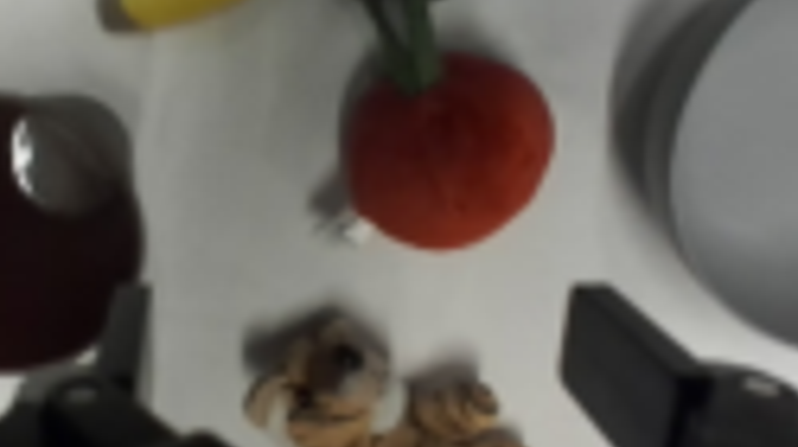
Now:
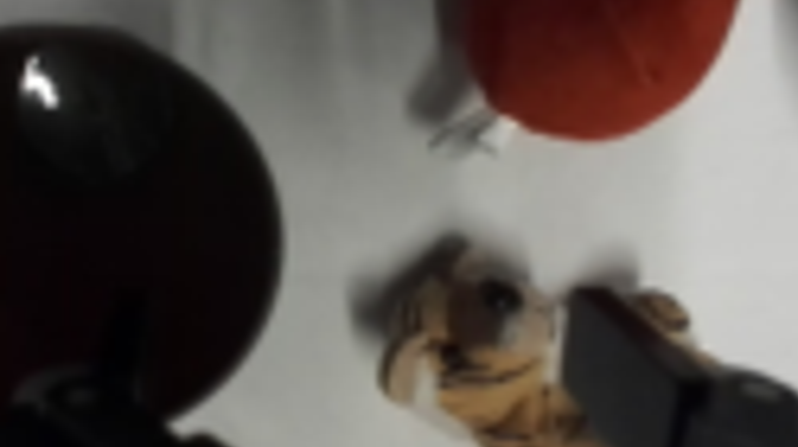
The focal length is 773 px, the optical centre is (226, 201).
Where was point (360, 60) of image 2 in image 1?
[276, 159]
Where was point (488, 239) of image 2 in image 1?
[358, 313]
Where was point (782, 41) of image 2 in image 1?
[603, 204]
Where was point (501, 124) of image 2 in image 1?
[360, 225]
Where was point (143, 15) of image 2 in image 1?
[119, 96]
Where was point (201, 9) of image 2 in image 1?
[162, 100]
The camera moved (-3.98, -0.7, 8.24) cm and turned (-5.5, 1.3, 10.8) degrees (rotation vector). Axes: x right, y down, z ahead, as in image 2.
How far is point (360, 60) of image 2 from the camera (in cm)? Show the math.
In image 1: (276, 159)
Lens distortion: small
Corrected for the turn = (276, 159) rotated by (5.5, -1.3, -10.8) degrees = (243, 77)
Parallax in x = 243 - 360 = -117 px
Pixels from centre = 243 - 226 = 17 px
Depth = (focal length · move right - pixels from centre · move ahead) / parallax = (773 · (-3.98) - 17 · 8.24) / (-117) = (-3076.54 - 140.08) / (-117) = -3216.62 / (-117) = 27.5 cm
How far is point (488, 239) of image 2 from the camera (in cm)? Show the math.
In image 1: (358, 313)
Lens distortion: small
Corrected for the turn = (358, 313) rotated by (5.5, -1.3, -10.8) degrees = (351, 214)
Parallax in x = 351 - 488 = -137 px
Pixels from centre = 351 - 226 = 125 px
Depth = (focal length · move right - pixels from centre · move ahead) / parallax = (773 · (-3.98) - 125 · 8.24) / (-137) = (-3076.54 - 1030) / (-137) = -4106.54 / (-137) = 30.0 cm
